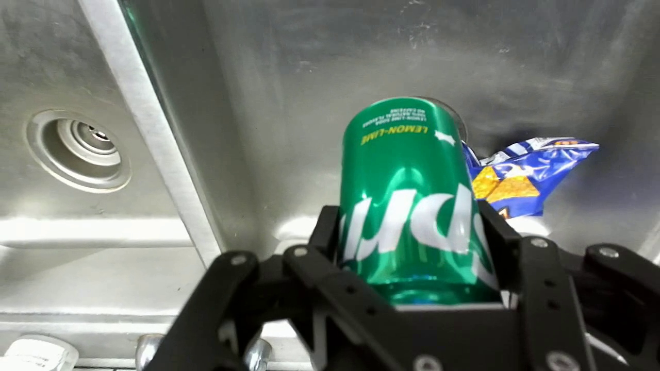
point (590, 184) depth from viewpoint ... 361 mm
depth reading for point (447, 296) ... 114 mm
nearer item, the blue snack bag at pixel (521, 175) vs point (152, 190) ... the blue snack bag at pixel (521, 175)
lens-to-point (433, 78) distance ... 355 mm
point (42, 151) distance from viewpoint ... 441 mm
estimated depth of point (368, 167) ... 149 mm
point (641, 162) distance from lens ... 307 mm
